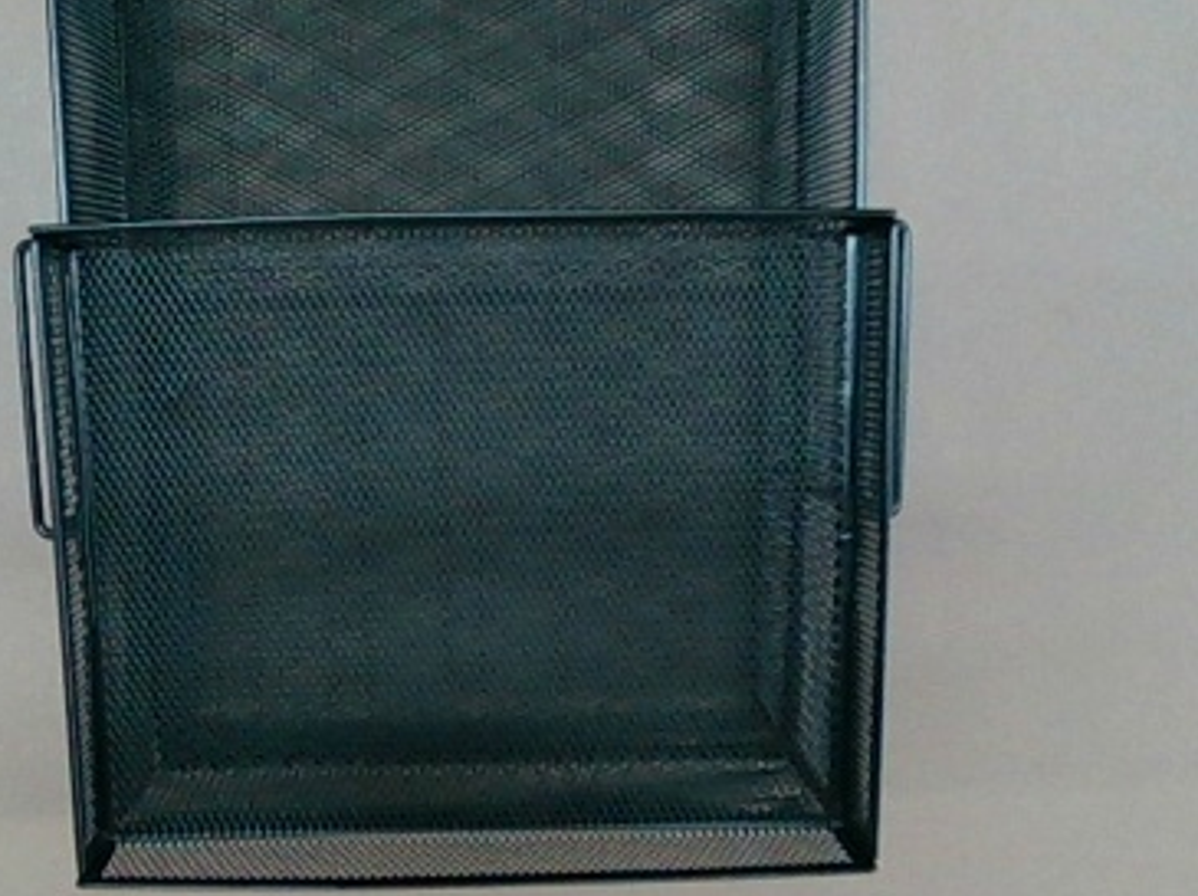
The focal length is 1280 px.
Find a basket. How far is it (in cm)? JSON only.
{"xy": [461, 300], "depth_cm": 51.1}
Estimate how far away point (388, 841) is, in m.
0.407
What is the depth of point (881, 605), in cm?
38.0
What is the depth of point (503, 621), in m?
0.530
